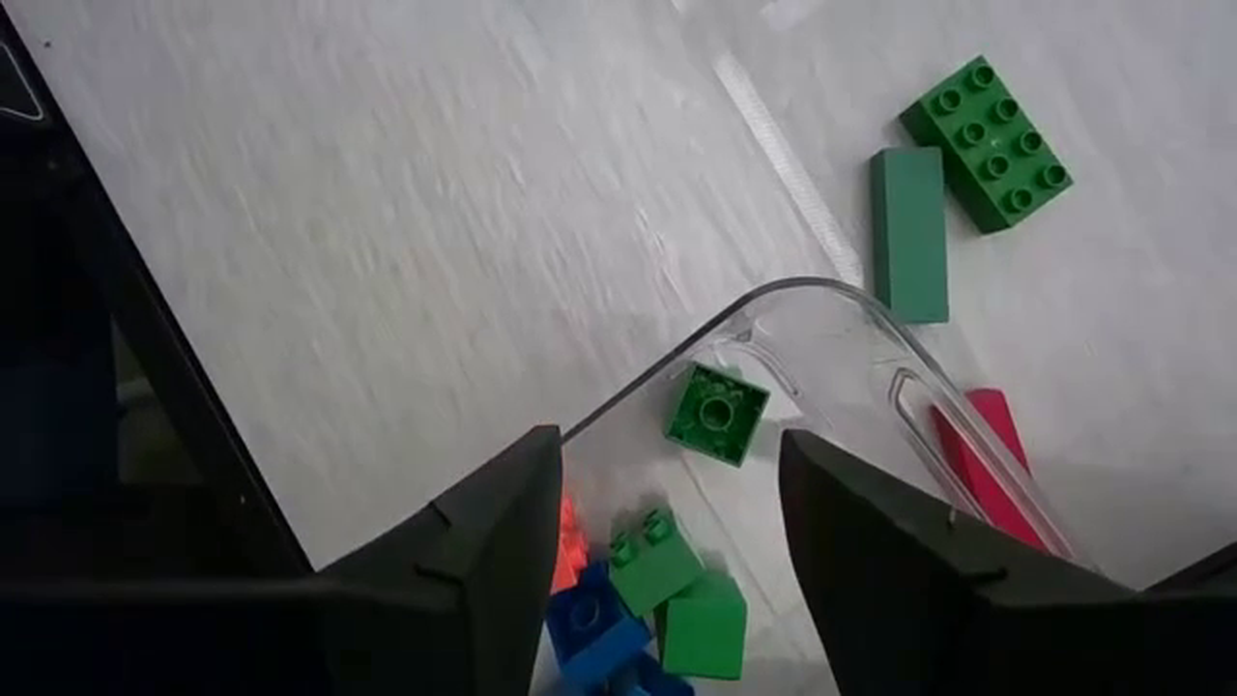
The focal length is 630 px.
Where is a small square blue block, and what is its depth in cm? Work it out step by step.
Position in the image: (600, 637)
Endpoints: (555, 651), (623, 606)
Size in pixels = √((623 − 555)² + (651 − 606)²) = 82 px
True size ≈ 3.0 cm
Distance from the camera = focal length × true size / size in pixels = 630 × 3.0 / 82 = 23.0 cm
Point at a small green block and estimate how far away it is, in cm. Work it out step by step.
Position in the image: (654, 563)
Endpoints: (613, 585), (683, 540)
Size in pixels = √((683 − 613)² + (585 − 540)²) = 83 px
True size ≈ 3.2 cm
Distance from the camera = focal length × true size / size in pixels = 630 × 3.2 / 83 = 24.3 cm
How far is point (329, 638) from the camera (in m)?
0.037
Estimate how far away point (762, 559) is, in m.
0.267
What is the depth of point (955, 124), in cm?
24.9
